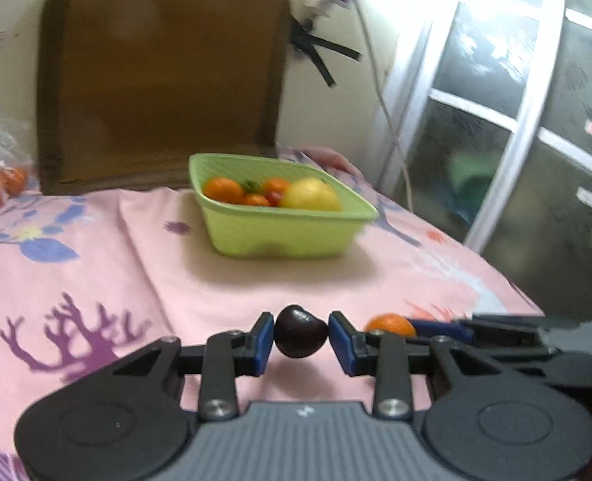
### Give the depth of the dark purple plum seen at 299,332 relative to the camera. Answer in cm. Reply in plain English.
Measured from the camera, the dark purple plum seen at 299,332 is 13.5 cm away.

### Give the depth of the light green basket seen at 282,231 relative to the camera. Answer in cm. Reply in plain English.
Measured from the camera, the light green basket seen at 282,231 is 23.6 cm away.

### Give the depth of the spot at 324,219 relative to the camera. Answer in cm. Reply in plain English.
Measured from the camera, the spot at 324,219 is 23.9 cm away.

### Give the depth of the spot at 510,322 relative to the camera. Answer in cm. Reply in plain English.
Measured from the camera, the spot at 510,322 is 14.8 cm away.

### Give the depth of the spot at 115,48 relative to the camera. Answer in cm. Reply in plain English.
Measured from the camera, the spot at 115,48 is 26.7 cm away.

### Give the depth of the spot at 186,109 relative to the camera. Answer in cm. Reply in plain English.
Measured from the camera, the spot at 186,109 is 37.4 cm away.

